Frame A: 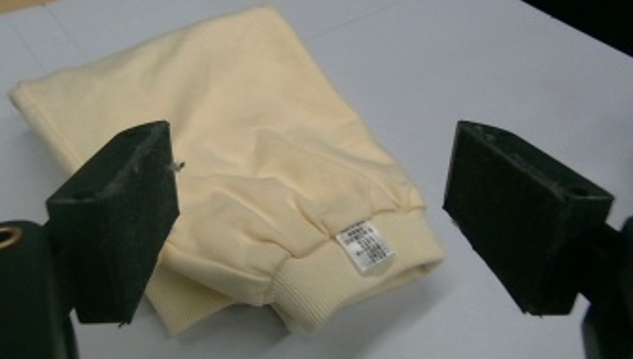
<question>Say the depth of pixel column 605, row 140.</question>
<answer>0.315m</answer>
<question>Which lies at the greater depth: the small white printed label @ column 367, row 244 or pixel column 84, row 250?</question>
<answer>The small white printed label @ column 367, row 244</answer>
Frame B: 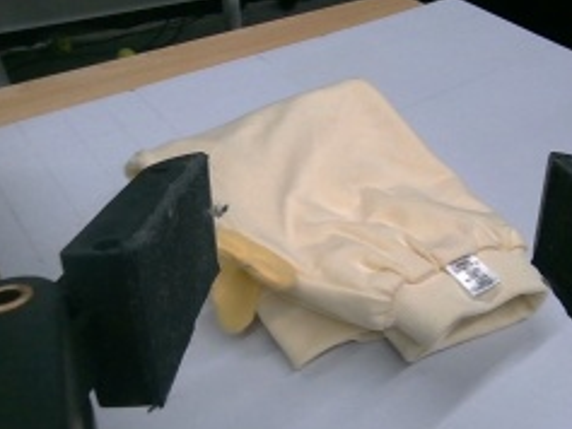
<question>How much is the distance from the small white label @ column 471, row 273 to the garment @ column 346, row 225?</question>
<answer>0.067m</answer>
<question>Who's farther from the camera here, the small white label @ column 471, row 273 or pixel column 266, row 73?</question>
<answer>Pixel column 266, row 73</answer>
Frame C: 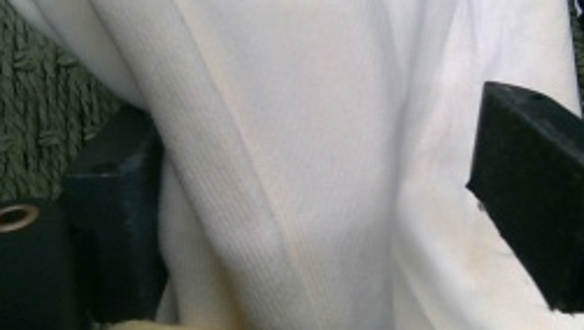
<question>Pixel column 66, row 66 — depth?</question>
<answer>0.164m</answer>
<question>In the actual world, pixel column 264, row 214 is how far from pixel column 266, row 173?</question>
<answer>0.007m</answer>
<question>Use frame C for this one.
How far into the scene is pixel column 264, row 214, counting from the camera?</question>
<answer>0.082m</answer>
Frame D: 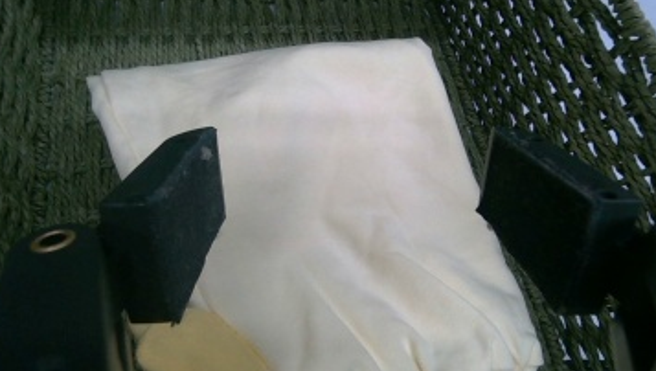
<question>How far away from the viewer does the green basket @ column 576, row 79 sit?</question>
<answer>0.182m</answer>
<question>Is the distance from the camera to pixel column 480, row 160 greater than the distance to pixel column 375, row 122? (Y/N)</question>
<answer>Y</answer>
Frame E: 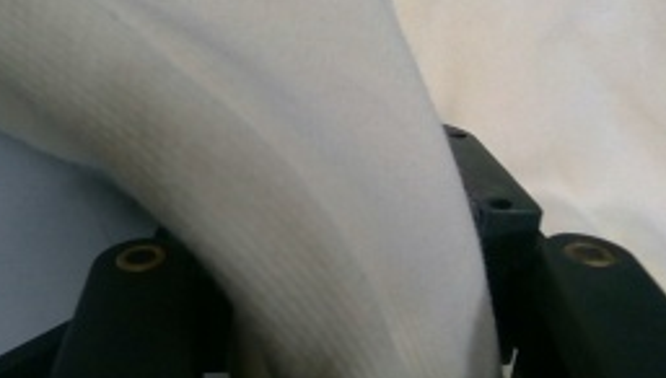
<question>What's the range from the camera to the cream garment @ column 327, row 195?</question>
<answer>0.068m</answer>
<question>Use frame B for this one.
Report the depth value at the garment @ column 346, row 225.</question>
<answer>0.266m</answer>
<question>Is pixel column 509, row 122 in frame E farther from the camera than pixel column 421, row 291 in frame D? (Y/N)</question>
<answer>N</answer>
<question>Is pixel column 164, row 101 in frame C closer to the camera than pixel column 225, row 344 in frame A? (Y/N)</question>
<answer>Y</answer>
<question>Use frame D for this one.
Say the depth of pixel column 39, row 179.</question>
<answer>0.195m</answer>
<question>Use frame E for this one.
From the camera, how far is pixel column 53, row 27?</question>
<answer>0.063m</answer>
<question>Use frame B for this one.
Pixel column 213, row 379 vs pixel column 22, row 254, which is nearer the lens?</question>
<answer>Pixel column 213, row 379</answer>
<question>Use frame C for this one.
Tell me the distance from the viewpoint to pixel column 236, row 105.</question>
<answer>0.084m</answer>
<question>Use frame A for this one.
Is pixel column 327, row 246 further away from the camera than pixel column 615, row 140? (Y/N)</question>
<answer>N</answer>
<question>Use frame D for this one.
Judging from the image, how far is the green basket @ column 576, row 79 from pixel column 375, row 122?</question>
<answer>0.095m</answer>
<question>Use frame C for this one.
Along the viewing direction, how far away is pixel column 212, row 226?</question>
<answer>0.081m</answer>
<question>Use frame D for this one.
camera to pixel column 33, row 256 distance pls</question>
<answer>0.067m</answer>
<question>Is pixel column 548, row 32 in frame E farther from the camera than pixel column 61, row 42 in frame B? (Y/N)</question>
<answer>N</answer>
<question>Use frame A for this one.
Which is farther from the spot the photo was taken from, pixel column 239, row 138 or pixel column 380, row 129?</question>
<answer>Pixel column 380, row 129</answer>
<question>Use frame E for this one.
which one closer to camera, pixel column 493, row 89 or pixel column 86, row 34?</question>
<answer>Pixel column 86, row 34</answer>
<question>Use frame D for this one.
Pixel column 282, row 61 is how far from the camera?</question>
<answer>0.190m</answer>
